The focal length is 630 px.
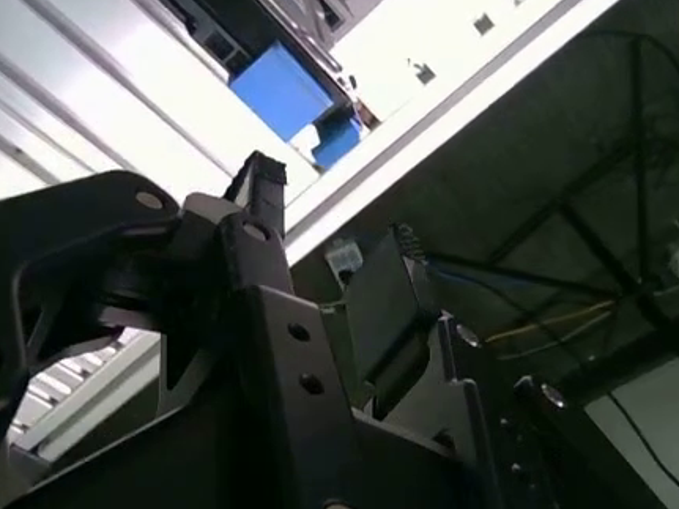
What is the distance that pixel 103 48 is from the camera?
0.322 m

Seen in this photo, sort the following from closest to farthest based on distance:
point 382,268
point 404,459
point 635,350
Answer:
point 404,459 < point 382,268 < point 635,350

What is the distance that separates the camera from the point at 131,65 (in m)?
0.329

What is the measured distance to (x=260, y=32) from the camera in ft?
0.589

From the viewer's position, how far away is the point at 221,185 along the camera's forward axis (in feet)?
1.242

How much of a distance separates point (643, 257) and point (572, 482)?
137.4 cm

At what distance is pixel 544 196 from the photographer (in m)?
1.406

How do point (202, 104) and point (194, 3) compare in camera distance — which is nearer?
point (194, 3)

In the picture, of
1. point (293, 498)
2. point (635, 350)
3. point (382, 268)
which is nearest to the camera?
point (293, 498)

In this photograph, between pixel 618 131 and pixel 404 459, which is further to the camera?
pixel 618 131

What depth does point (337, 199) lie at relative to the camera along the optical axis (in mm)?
395

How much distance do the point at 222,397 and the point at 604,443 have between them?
0.232 ft

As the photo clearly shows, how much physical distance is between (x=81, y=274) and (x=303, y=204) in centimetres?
30.0

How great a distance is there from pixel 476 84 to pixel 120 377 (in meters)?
0.320

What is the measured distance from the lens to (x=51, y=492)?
60mm

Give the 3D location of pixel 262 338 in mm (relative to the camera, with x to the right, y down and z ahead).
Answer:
(-11, 12, 86)

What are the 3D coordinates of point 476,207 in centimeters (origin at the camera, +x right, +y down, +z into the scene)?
(29.7, -10.3, 139.9)

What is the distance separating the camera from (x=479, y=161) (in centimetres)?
133.8

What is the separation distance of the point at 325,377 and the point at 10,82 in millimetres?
316

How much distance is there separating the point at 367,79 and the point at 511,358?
4.696 ft

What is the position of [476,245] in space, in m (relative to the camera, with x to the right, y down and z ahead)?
(0.309, -0.021, 1.454)

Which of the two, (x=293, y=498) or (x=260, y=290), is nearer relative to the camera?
(x=293, y=498)

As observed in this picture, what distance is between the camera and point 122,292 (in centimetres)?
10.4
